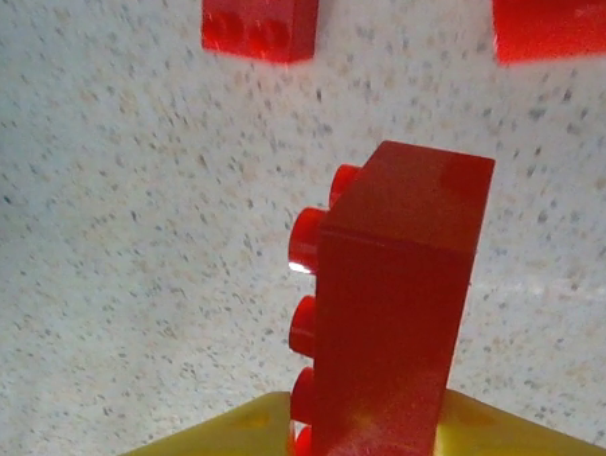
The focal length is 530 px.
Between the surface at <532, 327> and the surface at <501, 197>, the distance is five centimetres.
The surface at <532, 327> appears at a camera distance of eighteen centimetres.
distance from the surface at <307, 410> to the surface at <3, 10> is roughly twenty-two centimetres
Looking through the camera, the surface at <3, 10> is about twenty-two centimetres away.
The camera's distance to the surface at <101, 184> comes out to twenty-four centimetres.
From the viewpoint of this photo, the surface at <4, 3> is twenty-two centimetres away.
